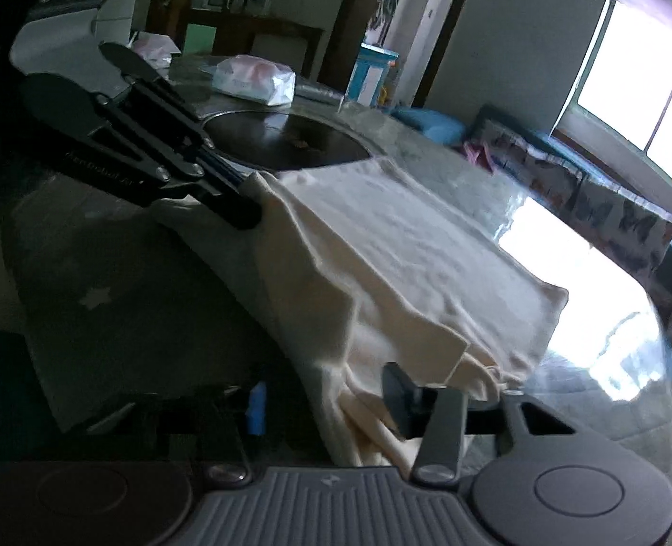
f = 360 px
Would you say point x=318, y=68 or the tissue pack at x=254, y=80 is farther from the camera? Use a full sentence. Ranking point x=318, y=68 and the tissue pack at x=254, y=80 by depth, the farther comes out as point x=318, y=68.
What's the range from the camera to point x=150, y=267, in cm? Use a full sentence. The distance from the camera to point x=150, y=267 is 21 centimeters.
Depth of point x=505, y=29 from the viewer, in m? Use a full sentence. Relative to the camera, point x=505, y=29 sits at a depth of 1.53 meters.
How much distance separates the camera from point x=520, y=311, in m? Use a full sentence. Along the camera's viewing axis, point x=520, y=311 is 0.29 meters out.
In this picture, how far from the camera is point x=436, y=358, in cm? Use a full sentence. Looking through the camera, point x=436, y=358 is about 19 centimeters away.
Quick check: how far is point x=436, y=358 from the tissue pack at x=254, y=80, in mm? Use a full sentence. The real-world distance between point x=436, y=358 and the tissue pack at x=254, y=80 is approximately 516 millimeters.
